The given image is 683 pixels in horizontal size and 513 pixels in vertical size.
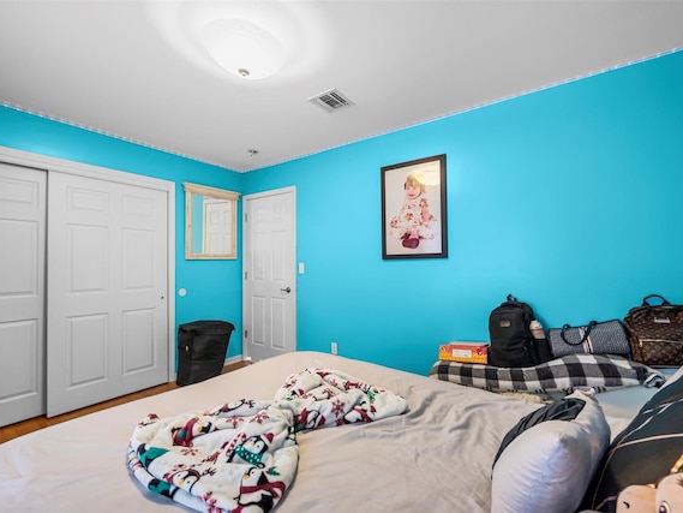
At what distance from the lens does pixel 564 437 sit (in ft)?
2.07

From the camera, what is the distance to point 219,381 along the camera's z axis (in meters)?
1.68

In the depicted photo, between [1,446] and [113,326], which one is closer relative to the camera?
[1,446]

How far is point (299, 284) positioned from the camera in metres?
3.60

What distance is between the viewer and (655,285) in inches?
73.4

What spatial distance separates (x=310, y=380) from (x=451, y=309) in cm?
156

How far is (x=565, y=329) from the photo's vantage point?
206 cm

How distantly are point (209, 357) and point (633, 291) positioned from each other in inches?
137

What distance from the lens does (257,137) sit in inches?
120

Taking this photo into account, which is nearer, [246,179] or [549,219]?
[549,219]

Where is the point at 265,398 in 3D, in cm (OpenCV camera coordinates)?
(-35, 66, 147)

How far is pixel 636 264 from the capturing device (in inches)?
75.3

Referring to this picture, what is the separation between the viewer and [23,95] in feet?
7.50

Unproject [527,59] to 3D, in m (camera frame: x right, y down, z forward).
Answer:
(1.14, -1.21, 1.89)

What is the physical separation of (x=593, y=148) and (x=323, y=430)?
7.79 feet

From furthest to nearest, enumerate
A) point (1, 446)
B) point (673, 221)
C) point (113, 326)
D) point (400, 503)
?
1. point (113, 326)
2. point (673, 221)
3. point (1, 446)
4. point (400, 503)

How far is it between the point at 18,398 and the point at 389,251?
127 inches

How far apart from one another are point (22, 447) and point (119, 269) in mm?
2301

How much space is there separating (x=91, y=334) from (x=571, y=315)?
154 inches

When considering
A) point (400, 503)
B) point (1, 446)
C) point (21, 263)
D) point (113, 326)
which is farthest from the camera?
point (113, 326)

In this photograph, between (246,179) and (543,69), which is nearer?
(543,69)

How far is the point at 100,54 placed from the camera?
1841 millimetres

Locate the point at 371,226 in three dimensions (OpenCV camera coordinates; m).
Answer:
(0.30, -0.29, 3.05)
